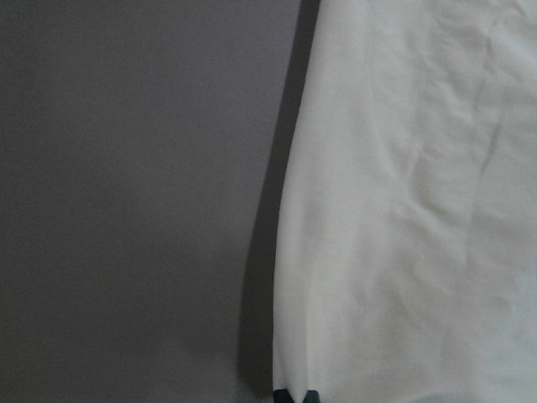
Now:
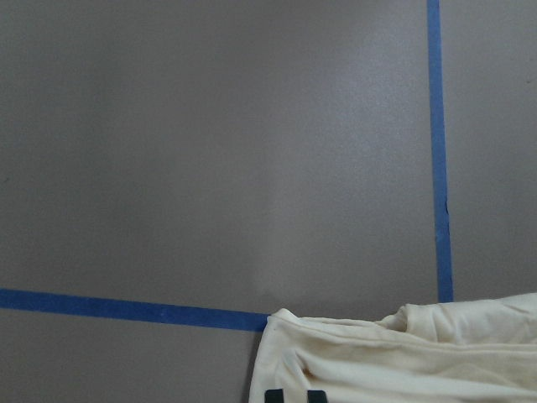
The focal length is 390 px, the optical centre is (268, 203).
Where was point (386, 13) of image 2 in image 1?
out of view
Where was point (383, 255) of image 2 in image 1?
out of view
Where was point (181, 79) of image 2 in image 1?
out of view
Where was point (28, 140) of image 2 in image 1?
out of view
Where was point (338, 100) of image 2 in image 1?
out of view
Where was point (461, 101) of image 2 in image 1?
out of view
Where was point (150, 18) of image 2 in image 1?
out of view
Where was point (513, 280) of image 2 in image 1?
out of view
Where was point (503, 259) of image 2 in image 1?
out of view
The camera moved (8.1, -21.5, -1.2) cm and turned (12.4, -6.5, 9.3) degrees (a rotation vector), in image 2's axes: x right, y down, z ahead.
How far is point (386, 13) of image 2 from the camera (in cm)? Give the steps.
Match in image 1: out of view, so can't triangulate
Depth by eye ≈ 28.8 cm
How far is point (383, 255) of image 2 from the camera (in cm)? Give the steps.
Match in image 1: out of view, so can't triangulate
Depth by eye ≈ 24.1 cm
